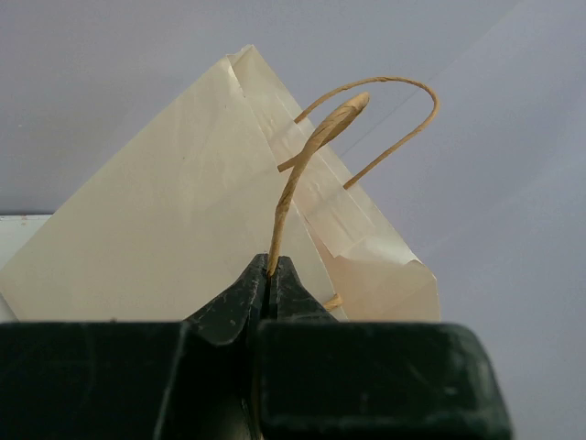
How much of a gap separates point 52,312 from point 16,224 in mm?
147

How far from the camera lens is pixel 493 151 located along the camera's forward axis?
583 millimetres

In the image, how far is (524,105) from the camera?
0.555 meters

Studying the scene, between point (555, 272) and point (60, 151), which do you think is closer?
point (60, 151)

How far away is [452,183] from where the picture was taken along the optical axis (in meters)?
0.619

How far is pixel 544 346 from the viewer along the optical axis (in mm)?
563

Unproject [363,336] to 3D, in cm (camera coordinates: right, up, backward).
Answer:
(0.7, -1.0, -3.3)

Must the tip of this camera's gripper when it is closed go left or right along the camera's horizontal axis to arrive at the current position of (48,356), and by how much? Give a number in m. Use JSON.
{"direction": "left", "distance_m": 0.016}

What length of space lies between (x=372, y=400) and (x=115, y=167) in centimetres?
26.5

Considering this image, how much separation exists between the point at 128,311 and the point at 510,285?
0.579 meters

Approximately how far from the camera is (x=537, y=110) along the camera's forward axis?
0.547m

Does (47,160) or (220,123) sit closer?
(220,123)

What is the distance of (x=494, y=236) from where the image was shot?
590 millimetres

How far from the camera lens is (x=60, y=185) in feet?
1.298

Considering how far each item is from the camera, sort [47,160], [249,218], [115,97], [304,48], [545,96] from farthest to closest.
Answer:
[545,96]
[304,48]
[47,160]
[115,97]
[249,218]

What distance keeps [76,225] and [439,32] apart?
52.1 cm

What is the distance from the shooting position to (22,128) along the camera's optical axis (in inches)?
12.10

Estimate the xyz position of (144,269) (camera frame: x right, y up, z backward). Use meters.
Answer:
(-0.101, -0.032, -0.254)

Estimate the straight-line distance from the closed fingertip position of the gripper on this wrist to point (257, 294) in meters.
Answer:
0.049

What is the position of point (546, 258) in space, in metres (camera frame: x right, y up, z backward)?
(0.405, -0.055, -0.554)

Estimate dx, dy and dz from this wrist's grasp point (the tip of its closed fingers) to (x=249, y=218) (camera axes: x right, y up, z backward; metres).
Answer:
(-0.017, 0.020, -0.074)

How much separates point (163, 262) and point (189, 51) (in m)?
0.198

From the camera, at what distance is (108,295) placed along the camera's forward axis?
272 mm

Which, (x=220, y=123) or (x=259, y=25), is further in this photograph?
(x=259, y=25)

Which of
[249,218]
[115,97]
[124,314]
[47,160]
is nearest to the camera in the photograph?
[249,218]

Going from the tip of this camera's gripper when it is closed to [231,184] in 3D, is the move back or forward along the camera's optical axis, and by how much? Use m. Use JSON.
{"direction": "forward", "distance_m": 0.076}

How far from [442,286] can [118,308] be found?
0.551 meters
